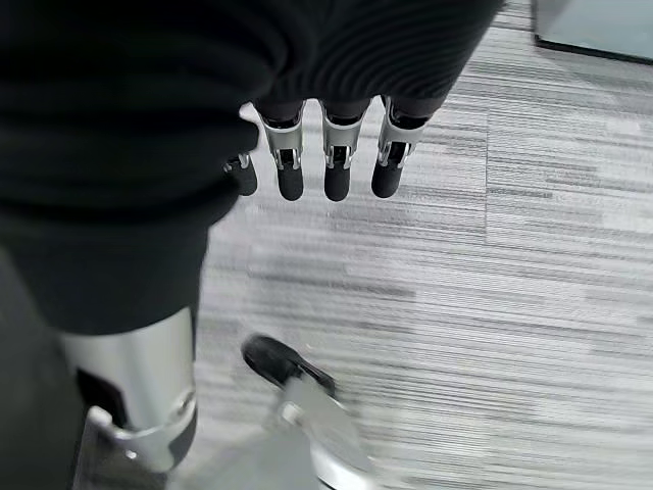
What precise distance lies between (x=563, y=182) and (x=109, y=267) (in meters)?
0.787

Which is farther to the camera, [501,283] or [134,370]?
[501,283]

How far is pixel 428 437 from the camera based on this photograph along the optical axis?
545 mm

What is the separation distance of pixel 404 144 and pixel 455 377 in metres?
0.520

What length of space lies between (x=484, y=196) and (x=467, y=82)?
0.835 feet

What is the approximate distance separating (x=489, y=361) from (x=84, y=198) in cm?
64.9

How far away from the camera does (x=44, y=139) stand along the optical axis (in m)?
0.040

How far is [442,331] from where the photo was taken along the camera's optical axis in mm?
577

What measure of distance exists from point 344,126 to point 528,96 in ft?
2.398

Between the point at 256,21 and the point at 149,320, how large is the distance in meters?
0.054

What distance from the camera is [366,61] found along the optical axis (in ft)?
0.206

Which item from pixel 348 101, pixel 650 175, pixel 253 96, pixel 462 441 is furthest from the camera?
pixel 650 175

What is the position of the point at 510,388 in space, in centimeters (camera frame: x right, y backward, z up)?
(34.3, -55.3, -22.1)

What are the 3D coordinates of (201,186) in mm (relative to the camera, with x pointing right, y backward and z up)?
(-17, -52, 12)

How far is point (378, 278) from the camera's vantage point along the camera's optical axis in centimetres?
60.4

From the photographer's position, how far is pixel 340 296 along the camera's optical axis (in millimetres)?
603

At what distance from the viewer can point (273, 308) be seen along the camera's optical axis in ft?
2.022

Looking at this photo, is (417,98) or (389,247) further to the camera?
(389,247)

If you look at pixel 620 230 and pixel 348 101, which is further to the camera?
pixel 620 230

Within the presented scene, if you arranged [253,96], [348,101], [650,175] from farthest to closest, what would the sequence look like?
[650,175] > [348,101] > [253,96]

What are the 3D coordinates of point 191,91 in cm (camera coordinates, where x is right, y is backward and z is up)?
(-1.6, -4.4, 2.3)

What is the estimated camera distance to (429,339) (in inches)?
22.67

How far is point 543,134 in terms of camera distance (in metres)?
0.646
